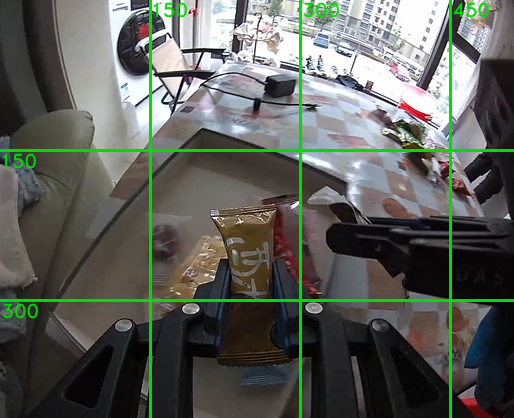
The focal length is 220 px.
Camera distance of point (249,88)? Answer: roughly 45.7 centimeters
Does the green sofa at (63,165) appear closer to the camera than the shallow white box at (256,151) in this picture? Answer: no
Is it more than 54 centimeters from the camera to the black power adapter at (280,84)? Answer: no
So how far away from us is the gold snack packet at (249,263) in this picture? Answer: roughly 10.9 centimeters
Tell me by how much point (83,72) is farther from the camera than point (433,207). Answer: roughly 20.1 centimeters
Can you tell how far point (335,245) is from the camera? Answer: roughly 13.4 centimeters
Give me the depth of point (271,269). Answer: roughly 10.9 centimeters
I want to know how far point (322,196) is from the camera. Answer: roughly 16.4 centimeters
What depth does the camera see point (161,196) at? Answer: roughly 24.0 centimeters
